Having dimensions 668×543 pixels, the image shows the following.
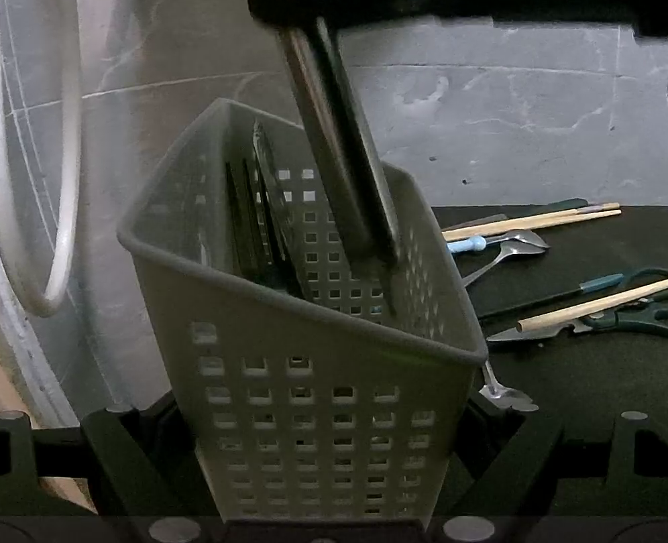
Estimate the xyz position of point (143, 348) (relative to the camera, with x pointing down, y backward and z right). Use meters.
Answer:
(0.098, -0.597, -0.240)

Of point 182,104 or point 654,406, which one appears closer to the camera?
point 654,406

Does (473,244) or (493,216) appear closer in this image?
(473,244)

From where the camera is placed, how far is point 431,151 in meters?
0.46

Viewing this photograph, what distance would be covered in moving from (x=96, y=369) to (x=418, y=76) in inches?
21.04

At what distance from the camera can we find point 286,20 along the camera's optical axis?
123mm

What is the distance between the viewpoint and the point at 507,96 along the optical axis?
0.43 meters

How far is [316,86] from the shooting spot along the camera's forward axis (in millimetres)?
134

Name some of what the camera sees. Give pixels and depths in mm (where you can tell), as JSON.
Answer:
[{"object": "dark mat", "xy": [620, 380], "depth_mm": 275}, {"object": "pale grey perforated plastic basket", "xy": [311, 340]}, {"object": "spoon", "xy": [509, 246], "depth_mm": 402}, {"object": "Y-shaped metal peeler", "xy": [341, 152], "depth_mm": 141}]

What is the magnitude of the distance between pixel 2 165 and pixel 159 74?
0.649 feet

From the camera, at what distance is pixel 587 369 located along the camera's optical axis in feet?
0.94

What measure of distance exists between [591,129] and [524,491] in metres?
0.47

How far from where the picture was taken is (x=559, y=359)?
0.977 feet

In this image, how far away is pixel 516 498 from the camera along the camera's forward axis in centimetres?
6.8

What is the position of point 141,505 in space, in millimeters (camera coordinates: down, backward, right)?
(35, -65, -29)

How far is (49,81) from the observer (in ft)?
1.35

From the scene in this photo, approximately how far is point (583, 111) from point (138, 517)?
499 millimetres

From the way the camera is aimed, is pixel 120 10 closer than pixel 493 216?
Yes
